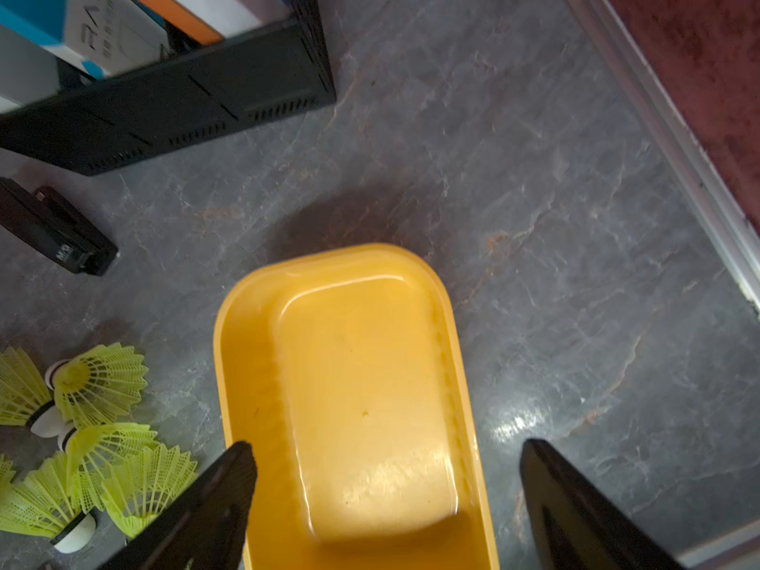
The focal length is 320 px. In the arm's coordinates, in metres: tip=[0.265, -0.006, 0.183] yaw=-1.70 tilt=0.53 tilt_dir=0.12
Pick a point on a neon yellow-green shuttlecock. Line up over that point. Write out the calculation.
Neon yellow-green shuttlecock: at (143, 485)
Spot straight below the gripper: (417, 355)
Error right in the picture: about -0.227 m
Error up in the picture: about -0.104 m
Picture right, in the arm's axes = (cos(yaw), sin(yaw)) = (cos(-1.70), sin(-1.70)) = (-0.129, -0.992)
Picture up, in the arm's axes = (-sin(yaw), cos(yaw)) = (0.992, -0.129)
Move = error right * picture right + error up * picture up = -0.227 * (-0.129, -0.992) + (-0.104) * (0.992, -0.129) = (-0.074, 0.239) m
New position = tip + move = (0.265, -0.006) + (-0.074, 0.239) = (0.191, 0.233) m
Distance to move = sqrt((-0.074)^2 + 0.239^2) = 0.250 m
Lined up to begin with (within 0.02 m)? 0.250 >= 0.02, so no
